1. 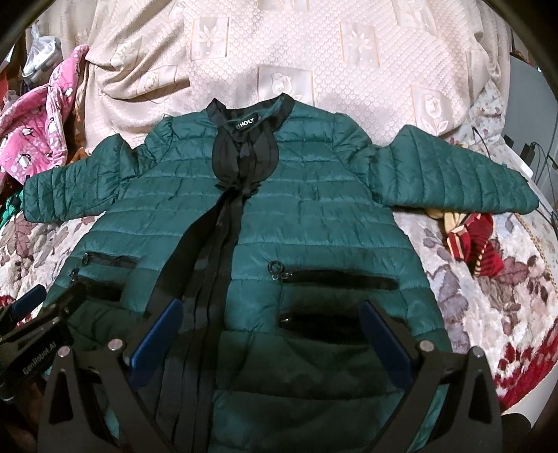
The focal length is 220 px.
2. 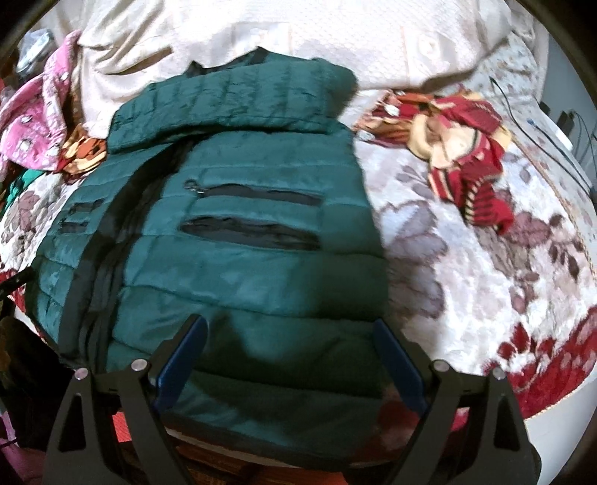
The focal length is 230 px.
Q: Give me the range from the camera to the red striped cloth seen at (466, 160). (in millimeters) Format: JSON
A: {"answer_mm": 207}
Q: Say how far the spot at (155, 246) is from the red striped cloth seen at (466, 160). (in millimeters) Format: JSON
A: {"answer_mm": 356}
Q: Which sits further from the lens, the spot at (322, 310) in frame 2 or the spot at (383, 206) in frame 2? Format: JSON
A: {"answer": "spot at (383, 206) in frame 2"}
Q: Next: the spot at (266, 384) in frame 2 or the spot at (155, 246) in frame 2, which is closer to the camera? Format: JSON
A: {"answer": "spot at (266, 384) in frame 2"}
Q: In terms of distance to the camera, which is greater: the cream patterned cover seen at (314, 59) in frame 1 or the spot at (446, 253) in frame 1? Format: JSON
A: {"answer": "cream patterned cover seen at (314, 59) in frame 1"}
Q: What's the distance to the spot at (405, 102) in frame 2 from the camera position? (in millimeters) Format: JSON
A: {"answer_mm": 307}
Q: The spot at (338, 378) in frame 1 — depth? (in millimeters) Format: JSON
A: {"answer_mm": 119}
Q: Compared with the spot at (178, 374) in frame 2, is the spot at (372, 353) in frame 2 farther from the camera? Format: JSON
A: {"answer": true}
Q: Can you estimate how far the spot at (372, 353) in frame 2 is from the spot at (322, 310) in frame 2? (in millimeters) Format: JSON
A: {"answer_mm": 39}
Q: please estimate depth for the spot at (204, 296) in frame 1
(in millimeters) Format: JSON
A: {"answer_mm": 174}
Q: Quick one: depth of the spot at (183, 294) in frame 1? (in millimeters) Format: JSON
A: {"answer_mm": 177}
